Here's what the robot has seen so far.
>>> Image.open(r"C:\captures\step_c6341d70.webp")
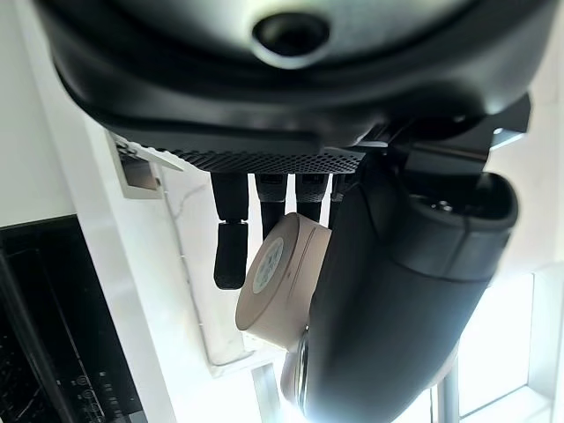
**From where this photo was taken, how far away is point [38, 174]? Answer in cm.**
33.0

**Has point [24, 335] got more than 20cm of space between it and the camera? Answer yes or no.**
Yes.

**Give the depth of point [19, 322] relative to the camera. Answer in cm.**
35.4

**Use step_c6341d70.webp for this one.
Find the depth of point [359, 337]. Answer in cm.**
6.7

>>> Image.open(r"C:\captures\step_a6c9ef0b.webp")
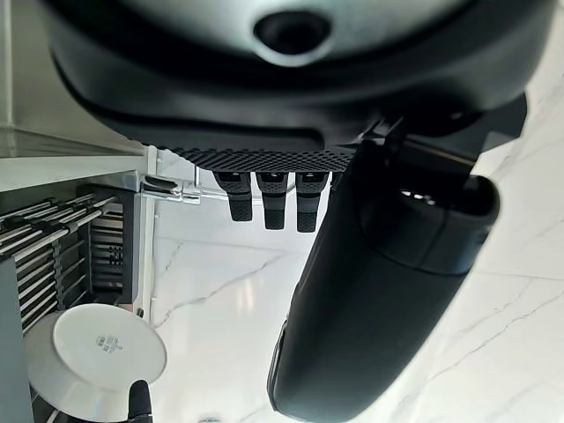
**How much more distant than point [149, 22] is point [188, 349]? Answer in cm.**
69.5

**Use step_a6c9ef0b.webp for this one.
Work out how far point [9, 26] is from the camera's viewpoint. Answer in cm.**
36.2

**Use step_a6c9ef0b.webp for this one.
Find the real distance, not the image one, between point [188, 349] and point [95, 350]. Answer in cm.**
46.1

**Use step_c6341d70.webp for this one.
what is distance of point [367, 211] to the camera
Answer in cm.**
6.1

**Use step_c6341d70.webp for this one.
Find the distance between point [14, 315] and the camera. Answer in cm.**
35.1

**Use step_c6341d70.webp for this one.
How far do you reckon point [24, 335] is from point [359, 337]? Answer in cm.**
49.6

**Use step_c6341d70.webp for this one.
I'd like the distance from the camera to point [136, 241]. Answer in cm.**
37.7

